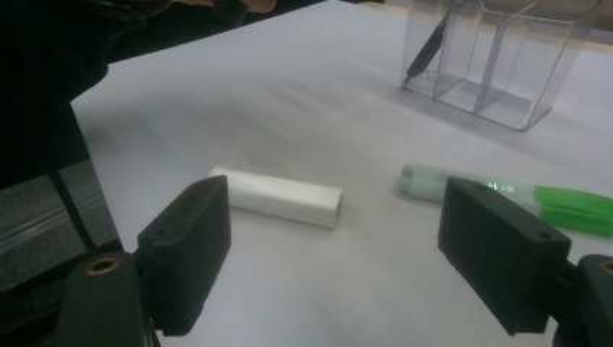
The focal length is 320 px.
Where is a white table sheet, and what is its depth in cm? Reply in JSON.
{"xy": [273, 99], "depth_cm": 33.9}
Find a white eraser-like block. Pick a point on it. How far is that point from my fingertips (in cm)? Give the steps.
Where the fingertips would meet: at (330, 191), depth ≈ 11.2 cm
White eraser-like block: at (288, 198), depth ≈ 19.8 cm
Ahead = object depth − fingertip depth = 19.8 − 11.2 = 8.6 cm
Right of the fingertips ≈ -2.0 cm
Down from the fingertips ≈ 0.9 cm
Total distance = √(ahead² + right² + down²) = √(8.6² + (-2.0)² + 0.9²) = 8.9 cm
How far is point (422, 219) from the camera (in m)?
0.202
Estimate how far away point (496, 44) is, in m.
0.239
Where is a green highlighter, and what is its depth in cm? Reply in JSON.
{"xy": [576, 210], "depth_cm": 17.9}
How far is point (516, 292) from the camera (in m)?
0.070
